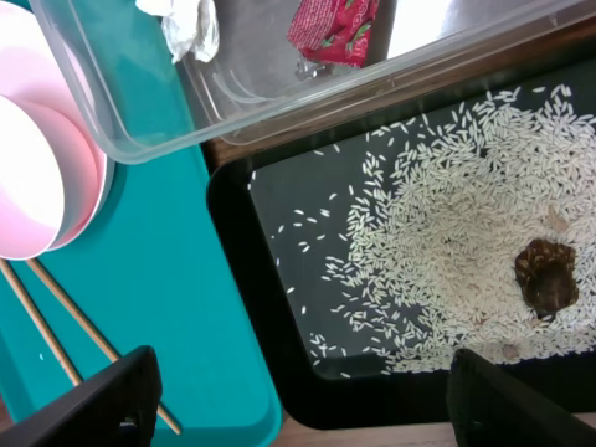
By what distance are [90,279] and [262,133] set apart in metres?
0.207

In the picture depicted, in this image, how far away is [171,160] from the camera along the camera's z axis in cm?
29.2

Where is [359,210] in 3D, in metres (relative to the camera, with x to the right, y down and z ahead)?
(0.040, -0.008, 0.259)

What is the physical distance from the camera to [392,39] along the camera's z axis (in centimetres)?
22.6

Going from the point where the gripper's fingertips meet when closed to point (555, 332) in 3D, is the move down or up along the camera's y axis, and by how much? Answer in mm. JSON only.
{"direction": "down", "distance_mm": 32}

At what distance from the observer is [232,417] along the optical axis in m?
0.342

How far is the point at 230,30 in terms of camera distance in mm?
250

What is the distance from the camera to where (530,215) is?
0.229 m

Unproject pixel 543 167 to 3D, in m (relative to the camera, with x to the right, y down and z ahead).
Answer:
(0.136, -0.031, 0.220)

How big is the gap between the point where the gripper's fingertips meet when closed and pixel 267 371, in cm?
19.9

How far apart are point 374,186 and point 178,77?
5.64 inches

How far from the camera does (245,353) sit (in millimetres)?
319

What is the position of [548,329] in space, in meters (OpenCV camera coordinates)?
(0.153, 0.065, 0.243)

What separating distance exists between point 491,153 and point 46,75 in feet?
1.027

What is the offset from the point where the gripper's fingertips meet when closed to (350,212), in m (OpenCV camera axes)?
(0.033, -0.041, 0.166)

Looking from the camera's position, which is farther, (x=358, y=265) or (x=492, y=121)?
(x=358, y=265)

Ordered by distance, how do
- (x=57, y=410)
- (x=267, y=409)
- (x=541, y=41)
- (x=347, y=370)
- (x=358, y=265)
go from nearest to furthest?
(x=57, y=410) < (x=541, y=41) < (x=358, y=265) < (x=347, y=370) < (x=267, y=409)

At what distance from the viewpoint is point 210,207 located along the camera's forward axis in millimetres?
251

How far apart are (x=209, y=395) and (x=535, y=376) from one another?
0.248 metres

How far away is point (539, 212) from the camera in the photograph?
0.227 m

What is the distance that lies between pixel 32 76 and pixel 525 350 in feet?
1.303

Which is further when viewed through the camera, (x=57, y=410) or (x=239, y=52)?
(x=239, y=52)

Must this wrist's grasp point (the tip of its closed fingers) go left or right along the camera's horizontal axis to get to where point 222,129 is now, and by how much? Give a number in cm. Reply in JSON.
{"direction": "left", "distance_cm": 3.2}

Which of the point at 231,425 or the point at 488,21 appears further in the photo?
the point at 231,425

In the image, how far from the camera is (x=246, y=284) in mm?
277

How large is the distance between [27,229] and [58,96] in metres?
0.115

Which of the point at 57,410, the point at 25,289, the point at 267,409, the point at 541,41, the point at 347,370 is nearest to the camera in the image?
the point at 57,410
